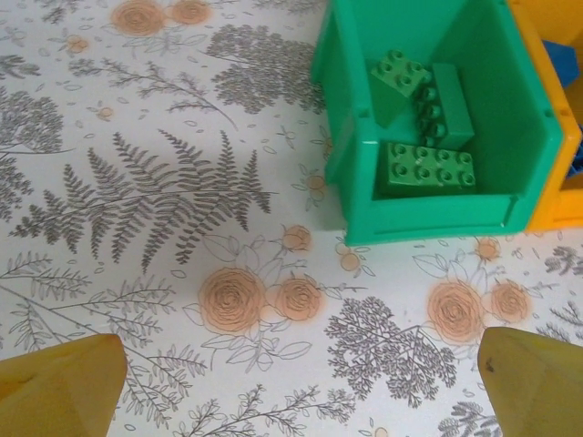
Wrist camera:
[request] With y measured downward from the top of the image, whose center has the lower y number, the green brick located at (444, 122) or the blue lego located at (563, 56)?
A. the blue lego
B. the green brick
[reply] A. the blue lego
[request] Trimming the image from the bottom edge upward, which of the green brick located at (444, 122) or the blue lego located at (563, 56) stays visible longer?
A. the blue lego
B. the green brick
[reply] A. the blue lego
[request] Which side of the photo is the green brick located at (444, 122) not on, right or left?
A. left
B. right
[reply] A. left
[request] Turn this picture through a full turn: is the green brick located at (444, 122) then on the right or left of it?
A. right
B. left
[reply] A. right
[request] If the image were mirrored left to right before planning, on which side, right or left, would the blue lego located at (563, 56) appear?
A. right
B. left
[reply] B. left
